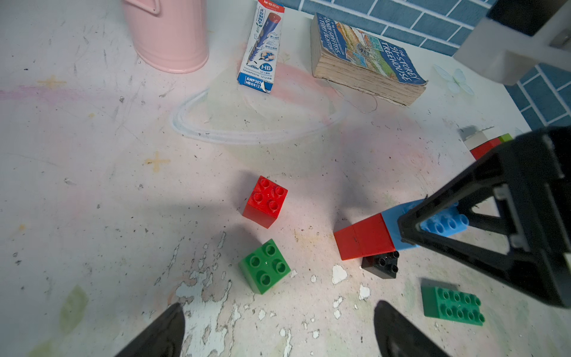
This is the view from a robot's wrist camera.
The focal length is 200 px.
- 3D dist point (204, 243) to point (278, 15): 36.6 cm.
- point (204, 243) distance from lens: 20.2 cm.
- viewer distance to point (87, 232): 17.9 cm.
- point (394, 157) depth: 32.1 cm.
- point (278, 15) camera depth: 34.2 cm.
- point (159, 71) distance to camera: 25.8 cm.
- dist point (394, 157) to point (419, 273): 16.2 cm.
